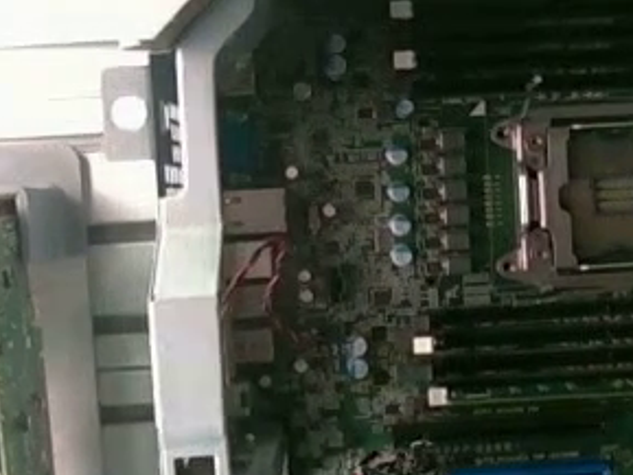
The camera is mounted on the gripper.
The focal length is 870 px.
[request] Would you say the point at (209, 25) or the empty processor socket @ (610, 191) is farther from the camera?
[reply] the empty processor socket @ (610, 191)
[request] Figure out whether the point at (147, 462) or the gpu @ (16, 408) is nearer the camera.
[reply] the gpu @ (16, 408)
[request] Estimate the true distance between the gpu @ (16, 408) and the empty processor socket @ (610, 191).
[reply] around 247 millimetres
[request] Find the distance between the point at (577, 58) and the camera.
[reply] around 352 millimetres
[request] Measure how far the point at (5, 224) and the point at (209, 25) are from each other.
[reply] around 143 millimetres
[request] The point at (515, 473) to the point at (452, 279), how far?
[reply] around 87 millimetres
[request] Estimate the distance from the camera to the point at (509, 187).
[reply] around 355 millimetres
